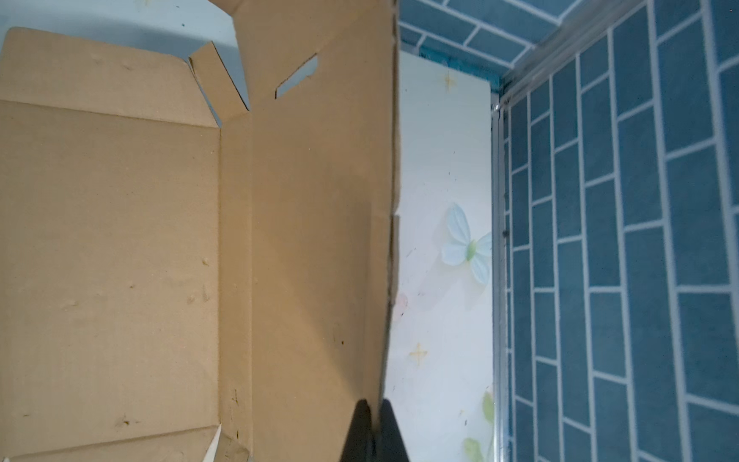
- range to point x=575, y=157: 15.7 inches
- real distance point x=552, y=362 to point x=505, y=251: 6.9 inches
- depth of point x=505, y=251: 19.5 inches
